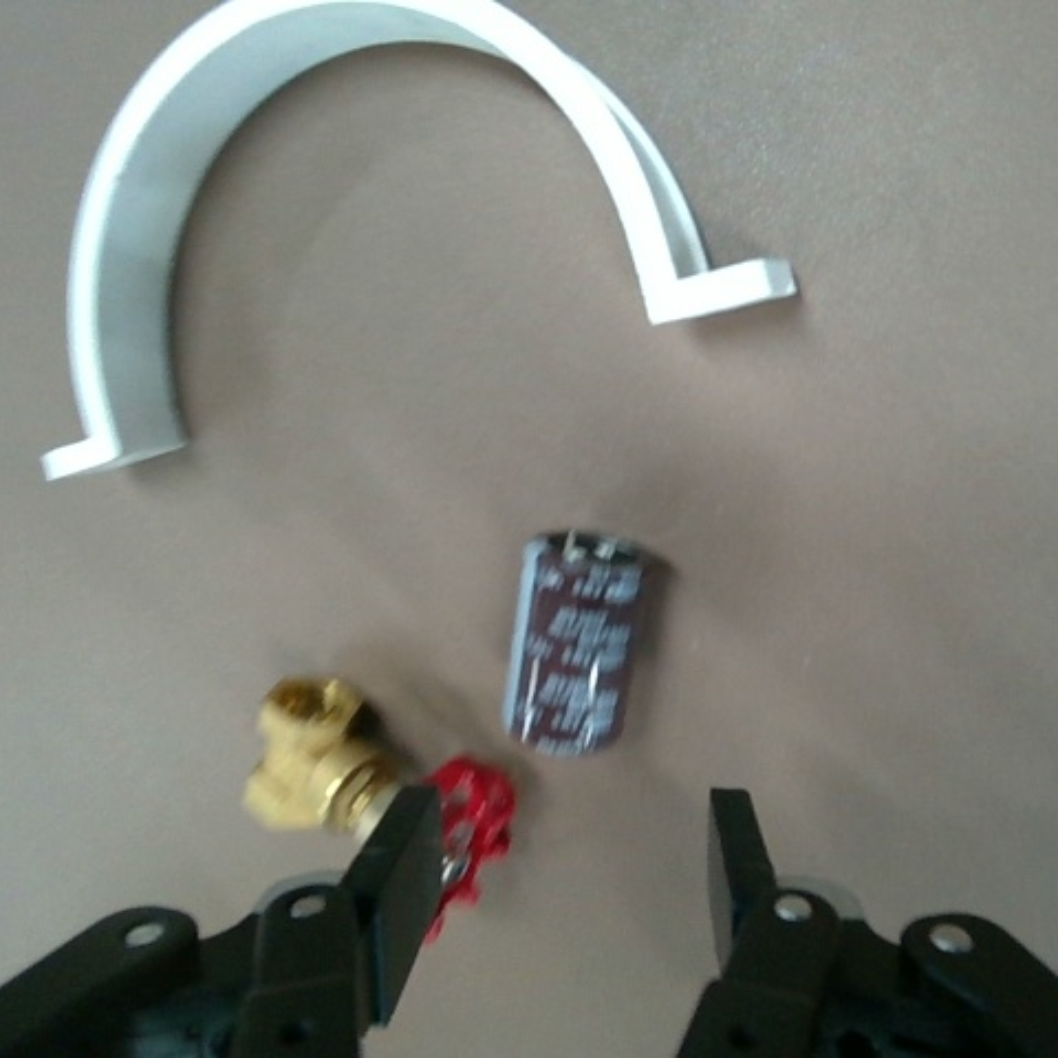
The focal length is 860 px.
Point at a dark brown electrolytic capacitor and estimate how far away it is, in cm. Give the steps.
Position in the image: (576, 640)
Opposite edges: (547, 751), (597, 535)
Span in the image = √((597 − 547)² + (751 − 535)²) = 222 px
Physical span ≈ 5.2 cm
Distance from the camera = focal length × physical span / span in the image = 860 × 5.2 / 222 = 20.1 cm
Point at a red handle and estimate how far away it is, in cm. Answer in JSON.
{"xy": [486, 807], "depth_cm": 21.4}
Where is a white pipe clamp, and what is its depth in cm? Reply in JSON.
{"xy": [184, 128], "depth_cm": 20.7}
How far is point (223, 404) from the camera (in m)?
0.238
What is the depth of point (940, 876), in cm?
20.6
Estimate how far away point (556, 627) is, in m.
0.191
